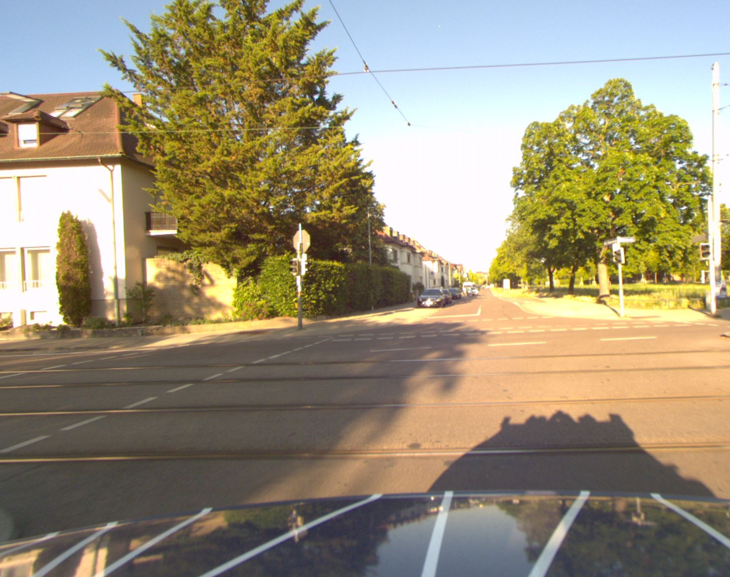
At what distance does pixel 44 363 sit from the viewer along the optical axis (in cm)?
1326

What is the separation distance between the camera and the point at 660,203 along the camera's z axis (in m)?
16.2

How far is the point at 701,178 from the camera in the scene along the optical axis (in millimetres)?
18557

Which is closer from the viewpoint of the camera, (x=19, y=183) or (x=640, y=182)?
(x=640, y=182)

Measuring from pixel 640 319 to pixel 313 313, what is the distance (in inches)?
574

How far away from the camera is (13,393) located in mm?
8759

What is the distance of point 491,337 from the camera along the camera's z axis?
12101 millimetres

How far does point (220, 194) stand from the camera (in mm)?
16018

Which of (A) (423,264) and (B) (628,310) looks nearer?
(B) (628,310)

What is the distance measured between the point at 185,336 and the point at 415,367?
12.1m

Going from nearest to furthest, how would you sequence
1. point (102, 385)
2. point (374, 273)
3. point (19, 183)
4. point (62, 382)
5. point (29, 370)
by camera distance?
point (102, 385)
point (62, 382)
point (29, 370)
point (19, 183)
point (374, 273)

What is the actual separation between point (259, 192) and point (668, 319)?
54.4 ft

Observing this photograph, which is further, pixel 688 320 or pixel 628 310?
pixel 628 310

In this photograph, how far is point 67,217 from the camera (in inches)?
780

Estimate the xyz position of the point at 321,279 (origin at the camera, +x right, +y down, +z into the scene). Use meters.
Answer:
(-1.82, -0.40, 20.08)

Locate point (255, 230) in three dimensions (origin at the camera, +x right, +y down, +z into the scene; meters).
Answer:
(-4.38, -2.47, 18.66)

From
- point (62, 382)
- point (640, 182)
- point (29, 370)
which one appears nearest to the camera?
point (62, 382)

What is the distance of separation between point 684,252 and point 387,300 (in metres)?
20.5

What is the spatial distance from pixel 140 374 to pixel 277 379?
11.7 ft

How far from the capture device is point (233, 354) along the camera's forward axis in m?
11.2

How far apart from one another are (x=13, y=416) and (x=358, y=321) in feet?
48.0

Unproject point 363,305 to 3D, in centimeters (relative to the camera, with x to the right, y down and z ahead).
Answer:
(18, 107, 2615)

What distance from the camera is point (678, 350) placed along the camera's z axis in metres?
7.59
